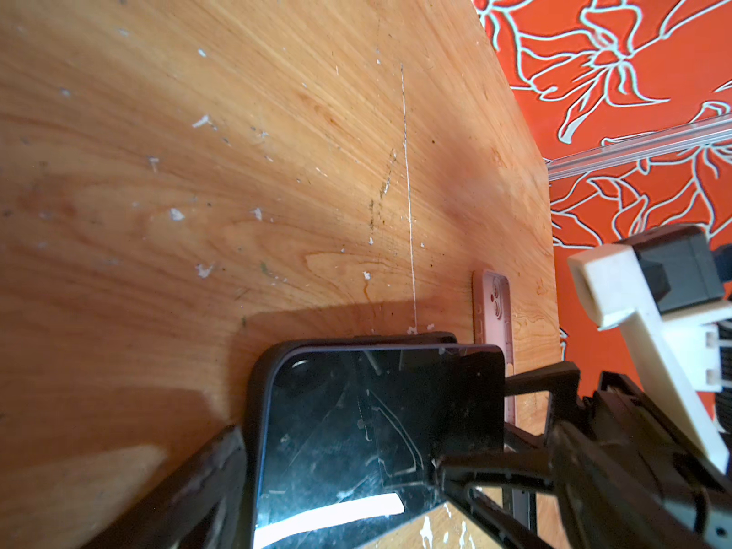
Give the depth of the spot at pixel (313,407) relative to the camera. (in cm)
Maybe 10.9 cm.
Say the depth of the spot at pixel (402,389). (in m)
The depth is 0.136 m.
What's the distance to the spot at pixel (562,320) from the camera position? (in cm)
It's about 66.4 cm away.
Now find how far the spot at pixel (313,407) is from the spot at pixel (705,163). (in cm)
My estimate is 83.9 cm.
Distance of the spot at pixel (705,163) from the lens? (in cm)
Around 53.4 cm.
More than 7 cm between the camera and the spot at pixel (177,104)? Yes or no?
yes
